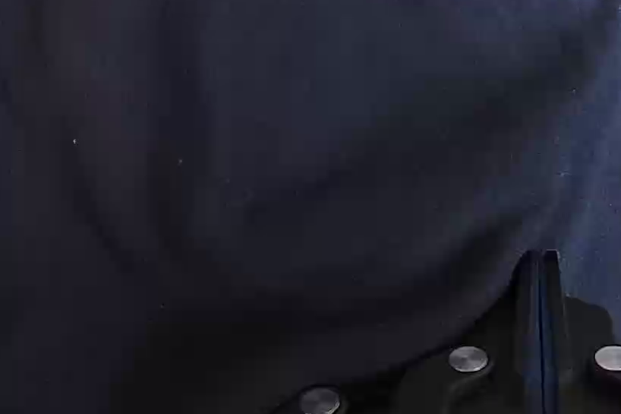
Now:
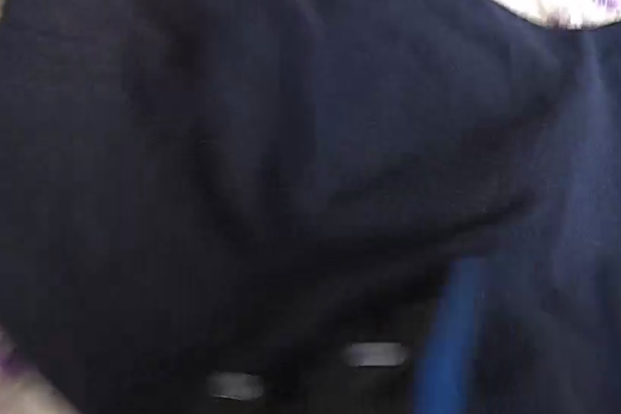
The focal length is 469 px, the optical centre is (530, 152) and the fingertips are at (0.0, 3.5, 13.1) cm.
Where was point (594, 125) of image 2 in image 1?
out of view
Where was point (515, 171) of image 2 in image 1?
[530, 139]
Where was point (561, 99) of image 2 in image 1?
[592, 40]
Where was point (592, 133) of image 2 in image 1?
out of view
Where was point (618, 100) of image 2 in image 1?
out of view
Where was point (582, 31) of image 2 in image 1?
out of view
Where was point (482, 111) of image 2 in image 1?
[482, 64]
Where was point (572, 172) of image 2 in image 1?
[605, 132]
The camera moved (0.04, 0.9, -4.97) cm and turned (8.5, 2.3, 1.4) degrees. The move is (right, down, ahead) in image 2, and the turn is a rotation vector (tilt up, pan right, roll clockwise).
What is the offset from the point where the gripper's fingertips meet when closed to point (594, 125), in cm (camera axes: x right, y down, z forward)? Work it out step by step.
Match in image 1: out of view, so can't triangulate
Estimated depth ≈ 21.1 cm
Right of the camera = (x − centre x) × depth / focal length = (594 − 530) × 21.1 / 469 = 2.9 cm
Down from the camera = (y − centre y) × depth / focal length = (125 − 152) × 21.1 / 469 = -1.2 cm
From the fingertips = (right, down, depth) − fingertips = (2.9, -1.2, 21.1) − (0.0, 3.5, 13.1) = (2.9, -4.7, 8.0) cm
Between the fingers? no
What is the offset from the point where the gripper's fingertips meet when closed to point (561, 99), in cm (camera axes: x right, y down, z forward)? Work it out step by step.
Match in image 1: (592, 40)
Lens distortion: too large to triangulate
Estimated depth ≈ 19.7 cm
Right of the camera = (x − centre x) × depth / focal length = (561 − 530) × 19.7 / 469 = 1.3 cm
Down from the camera = (y − centre y) × depth / focal length = (99 − 152) × 19.7 / 469 = -2.2 cm
From the fingertips = (right, down, depth) − fingertips = (1.3, -2.2, 19.7) − (0.0, 3.5, 13.1) = (1.3, -5.7, 6.6) cm
Between the fingers? no
